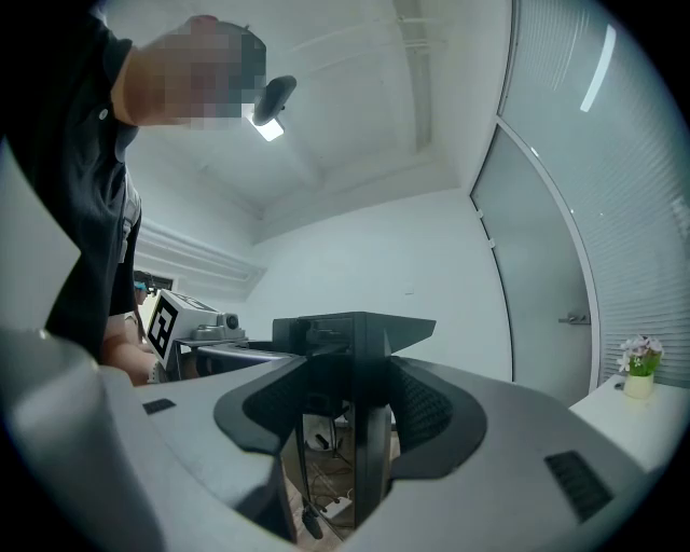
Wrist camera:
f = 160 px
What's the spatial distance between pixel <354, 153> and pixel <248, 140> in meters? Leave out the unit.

1.44

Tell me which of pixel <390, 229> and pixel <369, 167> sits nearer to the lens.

pixel <390, 229>

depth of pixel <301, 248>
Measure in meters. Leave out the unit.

2.10

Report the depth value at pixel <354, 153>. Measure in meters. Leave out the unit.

2.04

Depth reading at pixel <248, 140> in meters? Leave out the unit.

1.51

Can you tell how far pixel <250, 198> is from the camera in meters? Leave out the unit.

2.41

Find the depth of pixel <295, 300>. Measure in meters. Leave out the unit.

1.92

